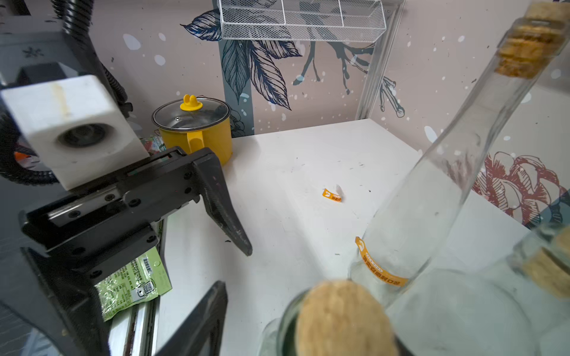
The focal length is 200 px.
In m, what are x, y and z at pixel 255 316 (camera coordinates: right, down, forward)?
(-0.039, 0.185, 0.283)

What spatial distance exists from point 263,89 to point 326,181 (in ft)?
1.16

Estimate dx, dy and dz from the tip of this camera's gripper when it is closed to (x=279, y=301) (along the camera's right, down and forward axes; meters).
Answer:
(-0.007, 0.124, 0.203)

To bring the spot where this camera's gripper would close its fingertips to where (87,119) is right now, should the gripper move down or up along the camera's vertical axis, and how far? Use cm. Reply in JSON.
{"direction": "up", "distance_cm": 7.3}

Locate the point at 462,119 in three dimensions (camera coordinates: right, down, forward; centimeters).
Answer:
(14.1, -4.1, 15.7)

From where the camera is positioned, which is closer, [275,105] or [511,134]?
[511,134]

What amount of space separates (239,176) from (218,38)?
0.35 metres

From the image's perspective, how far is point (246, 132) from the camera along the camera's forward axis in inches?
27.99

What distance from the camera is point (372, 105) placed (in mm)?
796

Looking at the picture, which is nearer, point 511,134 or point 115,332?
point 115,332

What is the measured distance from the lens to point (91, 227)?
0.449 feet

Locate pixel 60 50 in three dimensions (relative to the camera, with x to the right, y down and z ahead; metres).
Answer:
(-0.093, -0.049, 0.083)

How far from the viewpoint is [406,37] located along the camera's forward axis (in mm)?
623

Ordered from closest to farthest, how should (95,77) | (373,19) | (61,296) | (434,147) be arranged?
(95,77) → (61,296) → (434,147) → (373,19)

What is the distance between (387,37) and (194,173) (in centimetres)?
77.9

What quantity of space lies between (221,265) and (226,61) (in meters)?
0.50

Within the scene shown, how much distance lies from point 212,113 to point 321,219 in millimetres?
335

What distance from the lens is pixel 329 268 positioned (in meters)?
0.34

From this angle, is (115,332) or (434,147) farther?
(115,332)

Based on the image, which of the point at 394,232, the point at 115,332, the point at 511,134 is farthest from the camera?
the point at 511,134

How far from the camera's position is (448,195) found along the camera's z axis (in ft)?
0.58

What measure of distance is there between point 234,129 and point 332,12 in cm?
43.0

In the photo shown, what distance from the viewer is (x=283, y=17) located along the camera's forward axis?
1.653 feet

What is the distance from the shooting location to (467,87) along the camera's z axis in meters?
0.51

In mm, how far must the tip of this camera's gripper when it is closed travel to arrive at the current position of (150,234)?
135

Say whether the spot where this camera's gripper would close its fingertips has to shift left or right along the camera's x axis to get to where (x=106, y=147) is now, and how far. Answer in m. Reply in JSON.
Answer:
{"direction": "left", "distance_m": 0.092}

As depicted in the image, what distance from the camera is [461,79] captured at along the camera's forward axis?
519 millimetres
